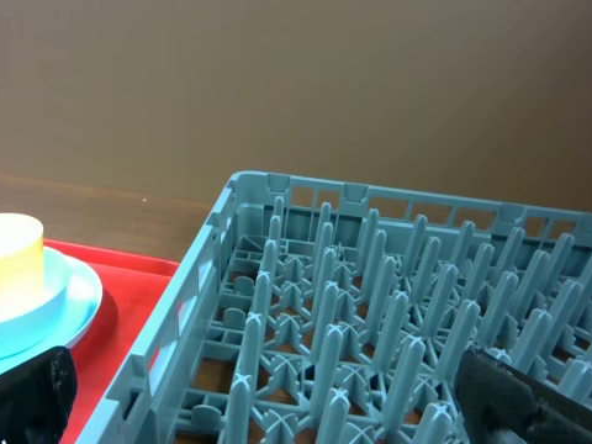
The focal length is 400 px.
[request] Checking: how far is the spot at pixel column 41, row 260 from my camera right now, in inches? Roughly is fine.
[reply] Maybe 12 in.
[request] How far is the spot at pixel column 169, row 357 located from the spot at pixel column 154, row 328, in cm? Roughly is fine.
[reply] It comes to 4 cm.
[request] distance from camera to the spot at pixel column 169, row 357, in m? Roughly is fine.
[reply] I'd estimate 0.25 m.
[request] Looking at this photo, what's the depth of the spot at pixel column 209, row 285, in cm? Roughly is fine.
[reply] Close to 35 cm.
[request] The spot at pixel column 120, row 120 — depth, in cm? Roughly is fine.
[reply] I'd estimate 59 cm.
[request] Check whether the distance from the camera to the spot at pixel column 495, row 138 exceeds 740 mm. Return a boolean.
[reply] False
